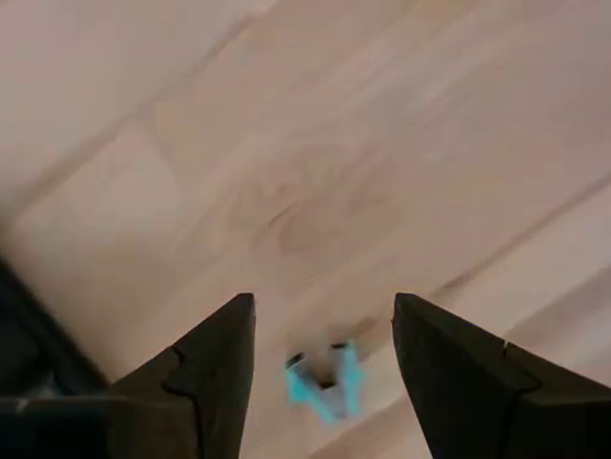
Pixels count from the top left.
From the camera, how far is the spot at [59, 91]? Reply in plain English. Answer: Estimated at 8.9 in.
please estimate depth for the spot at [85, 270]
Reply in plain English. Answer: Roughly 9.7 in.
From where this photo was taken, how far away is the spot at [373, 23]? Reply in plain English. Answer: Roughly 8.8 in.
